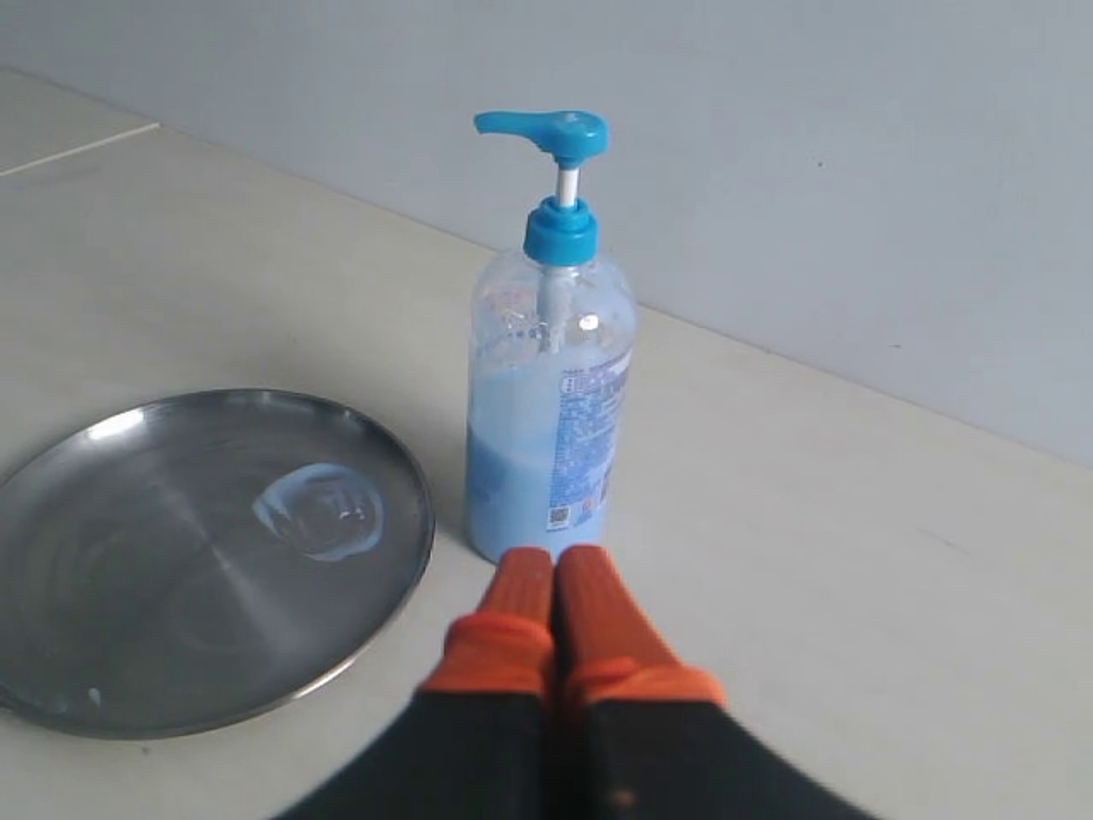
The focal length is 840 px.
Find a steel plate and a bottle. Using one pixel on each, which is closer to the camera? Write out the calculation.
Steel plate: at (210, 547), depth ≈ 49.9 cm
Bottle: at (552, 311), depth ≈ 40.8 cm
Comparison: 40.8 < 49.9
Closer to the camera: bottle
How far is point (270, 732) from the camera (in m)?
0.413
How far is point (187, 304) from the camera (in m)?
0.694
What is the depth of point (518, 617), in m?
0.094
